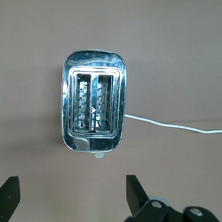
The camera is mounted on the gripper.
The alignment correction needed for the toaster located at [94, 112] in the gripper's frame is 1.4 inches right and 1.1 inches up.
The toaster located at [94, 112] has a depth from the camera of 17.5 inches.
